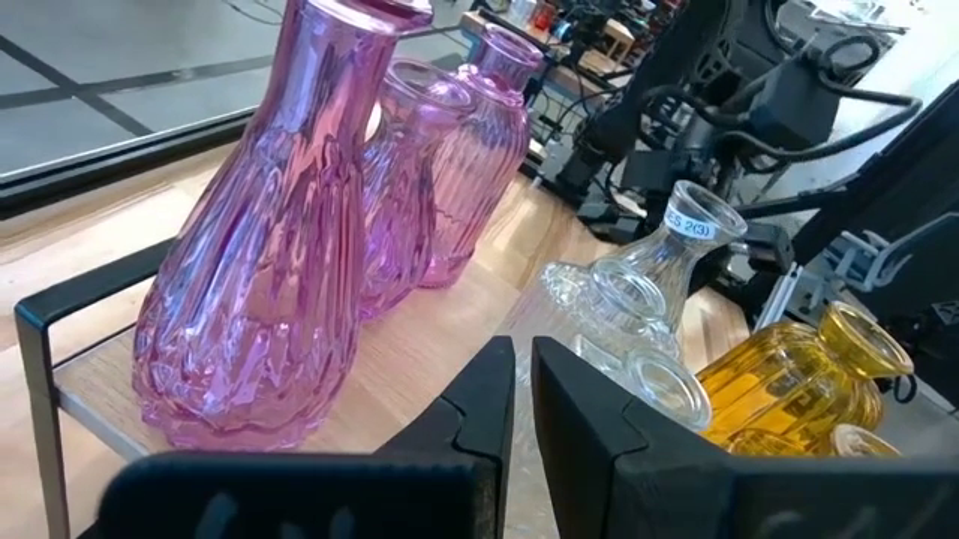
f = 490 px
Prompt: What distance is the pink ribbed vase at x=424, y=98 from the robot's fingertips in mm? A rough figure will do.
Response: 108

Prompt: Give the fingertip-relative position of the yellow vase at x=790, y=387, gripper frame. Use mm. A rough figure will do.
Response: right by 114, then down by 54, then forward by 71

